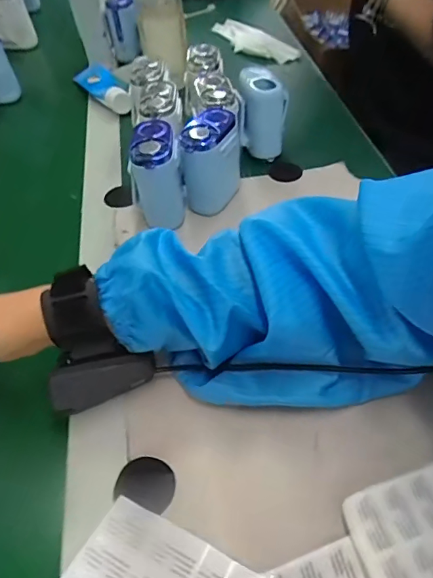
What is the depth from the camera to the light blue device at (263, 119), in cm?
48.2
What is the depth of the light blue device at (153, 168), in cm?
41.2
